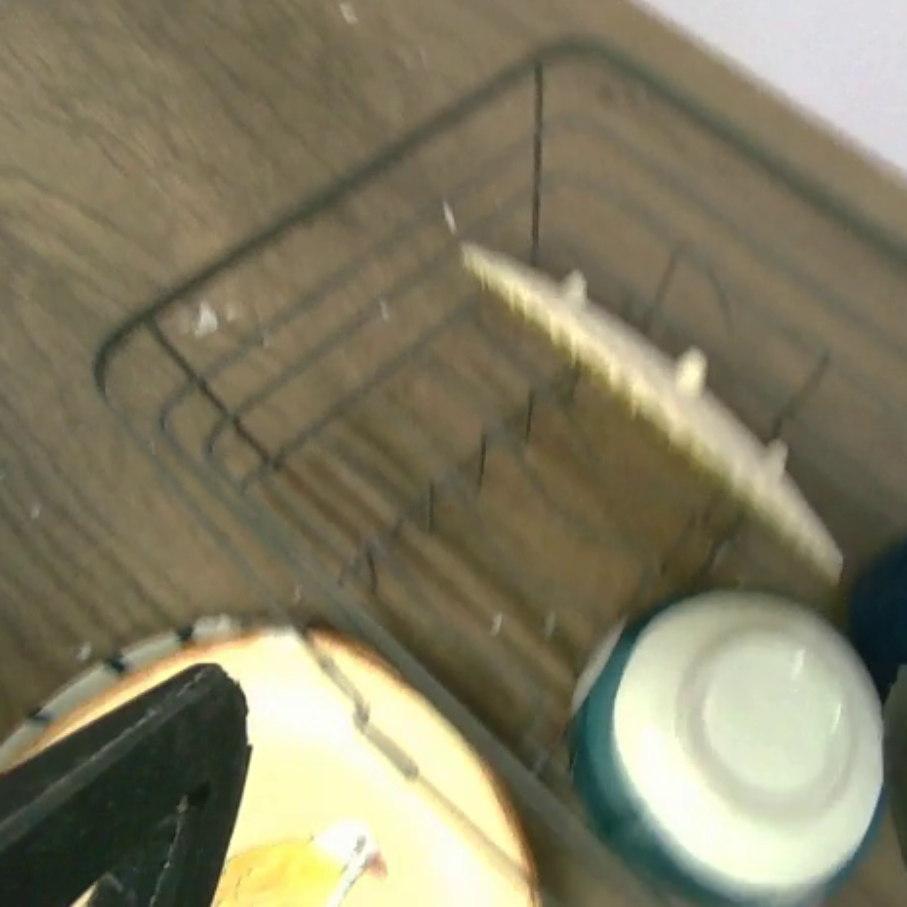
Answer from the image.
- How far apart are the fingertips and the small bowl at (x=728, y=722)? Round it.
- approx 0.16 metres
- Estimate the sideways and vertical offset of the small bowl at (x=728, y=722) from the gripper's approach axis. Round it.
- right: 0.05 metres / down: 0.11 metres
